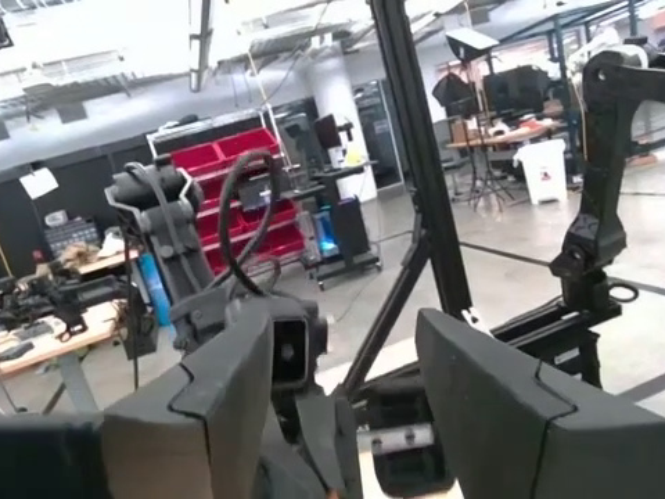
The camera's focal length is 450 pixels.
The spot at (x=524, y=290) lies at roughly 3.06 metres from the camera.
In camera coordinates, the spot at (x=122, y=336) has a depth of 1.87 metres.
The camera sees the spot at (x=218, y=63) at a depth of 4.67 metres.
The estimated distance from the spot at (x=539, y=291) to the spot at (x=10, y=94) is 4.79 metres.
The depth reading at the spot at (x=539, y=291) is 3.01 metres.
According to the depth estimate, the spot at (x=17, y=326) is 1.86 metres from the camera.
